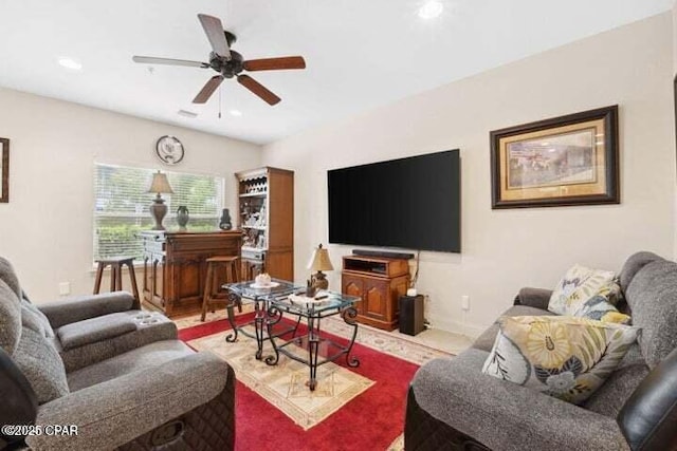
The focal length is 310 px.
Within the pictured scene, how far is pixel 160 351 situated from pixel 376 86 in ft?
9.91

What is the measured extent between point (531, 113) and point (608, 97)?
1.68ft

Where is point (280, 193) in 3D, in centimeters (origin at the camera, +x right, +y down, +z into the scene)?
(-90, -49, 478)

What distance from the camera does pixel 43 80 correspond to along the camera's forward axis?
10.3 ft

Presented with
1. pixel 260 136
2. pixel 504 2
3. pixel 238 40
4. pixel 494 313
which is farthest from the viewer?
pixel 260 136

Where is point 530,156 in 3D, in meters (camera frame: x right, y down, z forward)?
(1.69, -0.60, 2.69)

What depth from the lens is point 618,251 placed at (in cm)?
233

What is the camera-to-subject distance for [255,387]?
2127 mm

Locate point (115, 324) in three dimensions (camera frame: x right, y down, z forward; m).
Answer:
(-1.25, 0.56, 1.72)

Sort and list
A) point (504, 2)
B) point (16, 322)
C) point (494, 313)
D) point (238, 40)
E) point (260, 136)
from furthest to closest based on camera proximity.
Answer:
point (260, 136) > point (494, 313) > point (238, 40) > point (504, 2) > point (16, 322)

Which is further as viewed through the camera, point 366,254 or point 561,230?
point 366,254

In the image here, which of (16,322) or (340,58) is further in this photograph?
(340,58)

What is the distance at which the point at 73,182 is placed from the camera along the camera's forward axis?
375cm

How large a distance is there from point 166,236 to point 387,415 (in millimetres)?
3063

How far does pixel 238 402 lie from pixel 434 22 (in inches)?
116

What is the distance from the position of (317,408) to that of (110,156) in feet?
13.4

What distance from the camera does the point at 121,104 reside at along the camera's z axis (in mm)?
3730

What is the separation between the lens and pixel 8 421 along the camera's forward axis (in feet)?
2.69

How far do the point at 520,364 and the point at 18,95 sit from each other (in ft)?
16.9

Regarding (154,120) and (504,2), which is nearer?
(504,2)

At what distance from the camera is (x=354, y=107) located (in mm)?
3854

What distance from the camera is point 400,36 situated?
239cm

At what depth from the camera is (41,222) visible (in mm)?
3541
